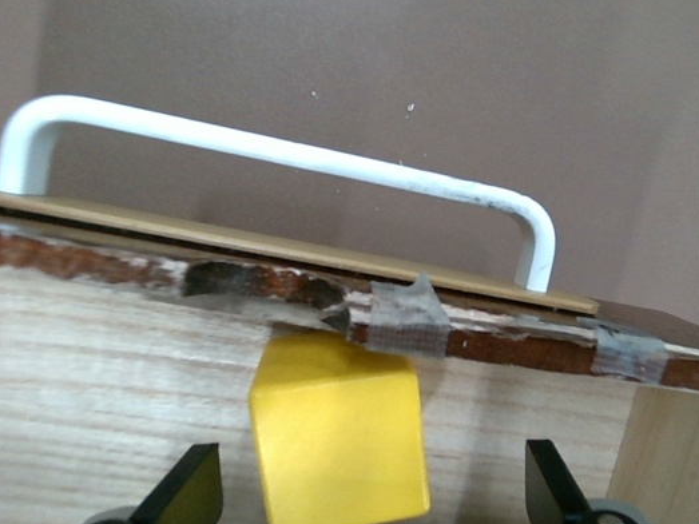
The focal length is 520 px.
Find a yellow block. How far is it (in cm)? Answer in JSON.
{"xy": [334, 404], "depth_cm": 13.8}
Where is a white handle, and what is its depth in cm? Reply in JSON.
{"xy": [28, 137], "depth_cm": 13.7}
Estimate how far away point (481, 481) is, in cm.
20.6
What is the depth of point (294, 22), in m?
0.276
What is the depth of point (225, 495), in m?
0.192
